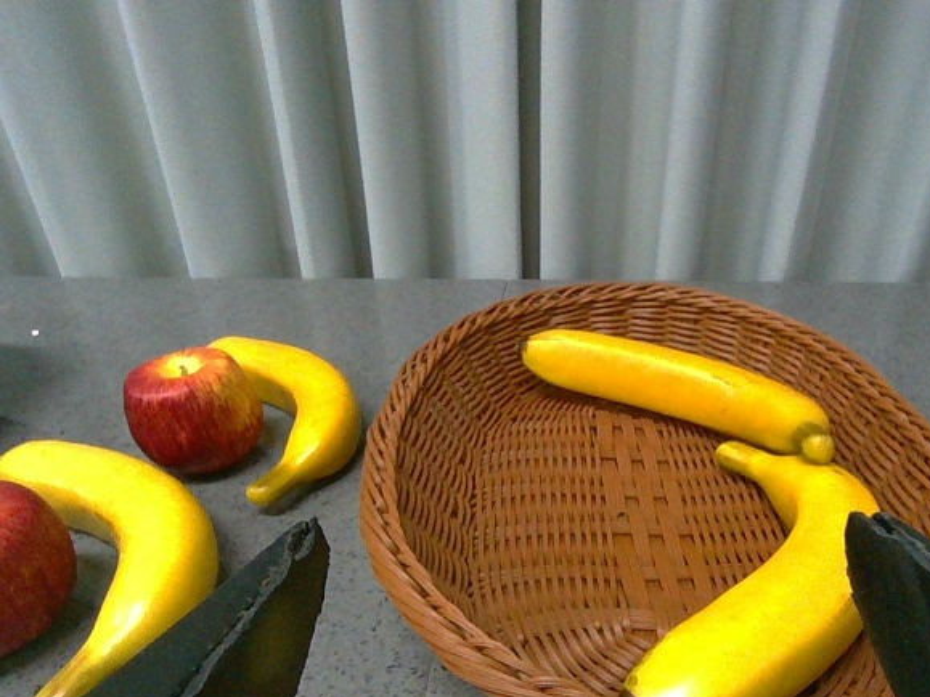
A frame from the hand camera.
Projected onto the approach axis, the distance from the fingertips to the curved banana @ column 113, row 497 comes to 16.1 cm.
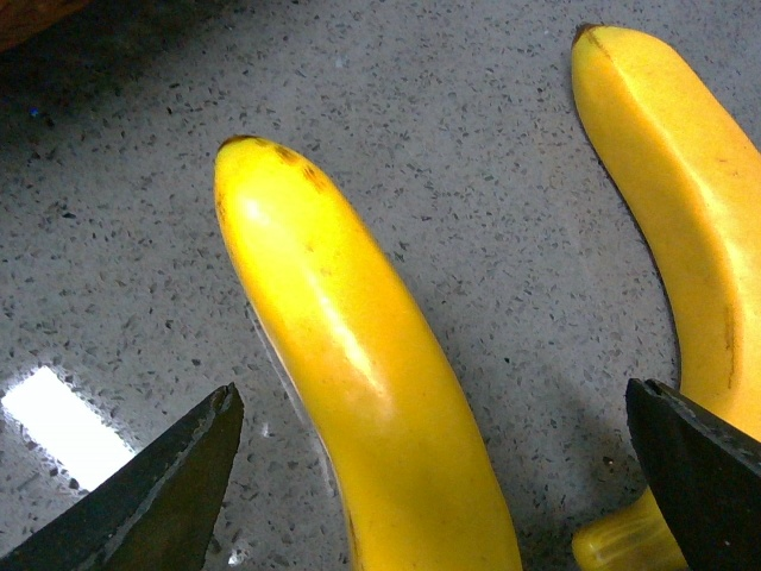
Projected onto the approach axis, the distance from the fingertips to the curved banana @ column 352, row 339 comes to 1.3 cm.
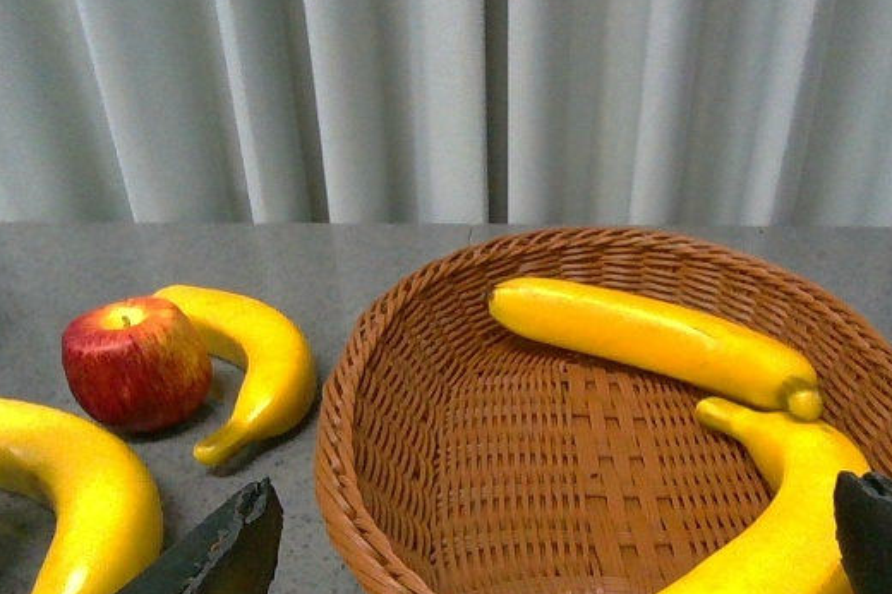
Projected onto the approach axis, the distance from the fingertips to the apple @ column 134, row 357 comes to 21.6 cm.
